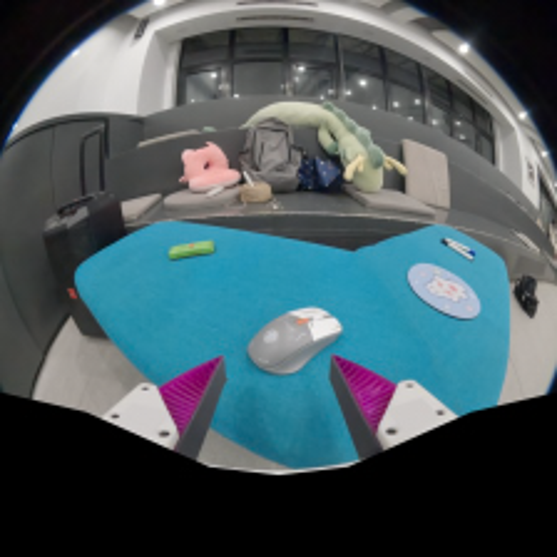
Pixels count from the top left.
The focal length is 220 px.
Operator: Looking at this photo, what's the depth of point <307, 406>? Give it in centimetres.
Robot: Around 19.8 cm.
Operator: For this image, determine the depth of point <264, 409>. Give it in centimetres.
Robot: 19.7 cm.
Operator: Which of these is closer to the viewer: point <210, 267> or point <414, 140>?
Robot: That would be point <210, 267>.
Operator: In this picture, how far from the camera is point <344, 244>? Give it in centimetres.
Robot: I'd say 86.3 cm.
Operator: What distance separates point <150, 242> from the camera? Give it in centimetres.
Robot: That's 56.7 cm.
